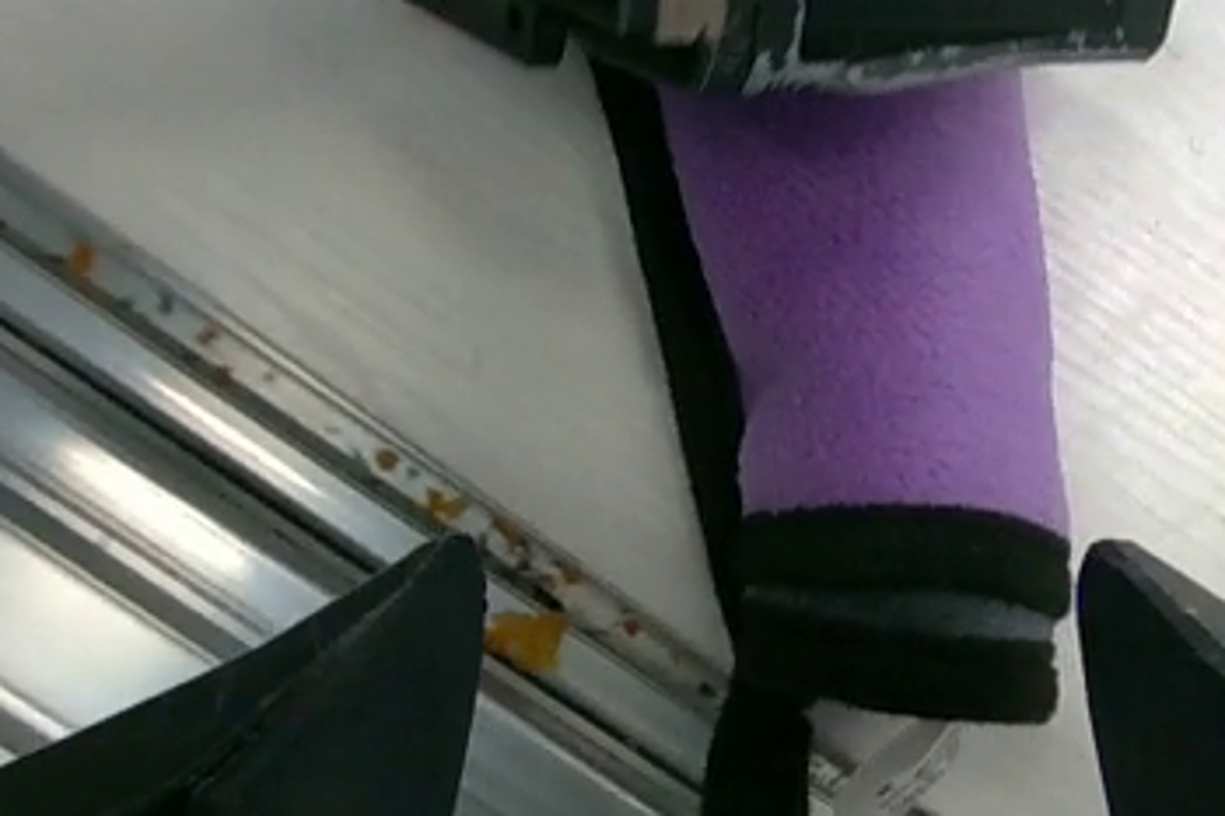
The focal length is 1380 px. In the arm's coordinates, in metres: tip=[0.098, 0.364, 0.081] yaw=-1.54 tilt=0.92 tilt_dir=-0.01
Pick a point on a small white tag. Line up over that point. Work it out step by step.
Small white tag: pixel (915, 758)
Going straight down, the gripper lands at: (768, 558)
Offset right in the picture ≈ 0.026 m
Offset up in the picture ≈ -0.036 m
Picture right, in the arm's axes = (cos(yaw), sin(yaw)) = (cos(-1.54), sin(-1.54)) = (0.031, -1.000)
Picture up, in the arm's axes = (-sin(yaw), cos(yaw)) = (1.000, 0.031)
Move = offset right * picture right + offset up * picture up = 0.026 * (0.031, -1.000) + (-0.036) * (1.000, 0.031) = (-0.035, -0.027) m
Goal = tip + move = (0.098, 0.364) + (-0.035, -0.027) = (0.063, 0.337) m
Distance to move = sqrt((-0.035)^2 + (-0.027)^2) = 0.044 m
Lined up before moving (within 0.02 m)? 0.044 >= 0.02, so no
